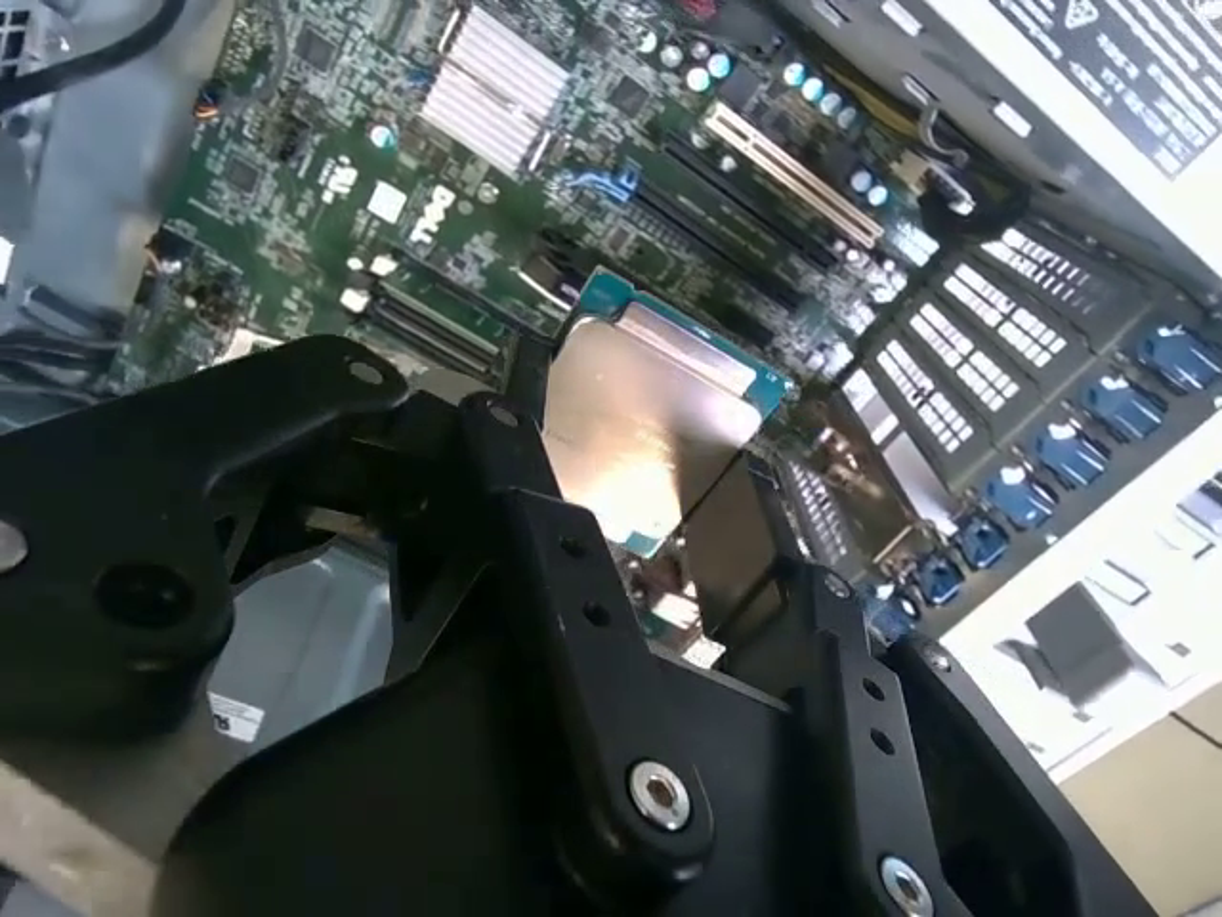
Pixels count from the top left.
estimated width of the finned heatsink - 42 mm
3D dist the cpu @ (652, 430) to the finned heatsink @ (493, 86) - 197 mm
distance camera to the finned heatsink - 283 mm
